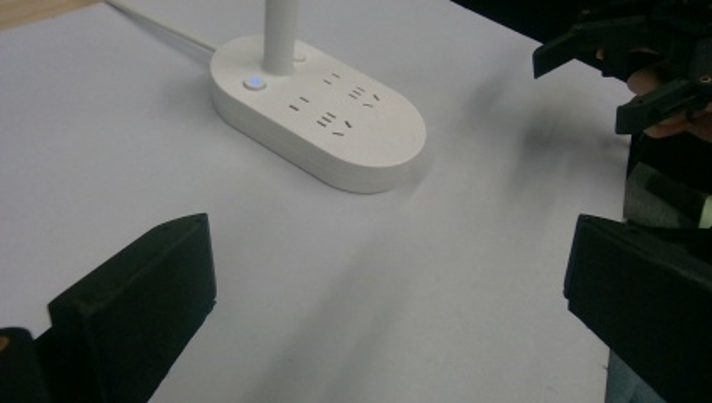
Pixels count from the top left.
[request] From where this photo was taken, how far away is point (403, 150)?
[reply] Looks like 26.1 centimeters.
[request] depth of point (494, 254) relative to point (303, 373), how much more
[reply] Around 7.3 centimeters, I think.
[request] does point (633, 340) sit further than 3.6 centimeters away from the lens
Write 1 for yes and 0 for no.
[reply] 1
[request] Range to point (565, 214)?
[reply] Somewhere near 30.4 centimeters.
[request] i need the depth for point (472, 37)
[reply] Its depth is about 45.8 centimeters.
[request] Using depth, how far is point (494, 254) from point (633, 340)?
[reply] Best guess: 19.7 centimeters.
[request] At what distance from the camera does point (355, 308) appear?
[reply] The depth is 21.7 centimeters.
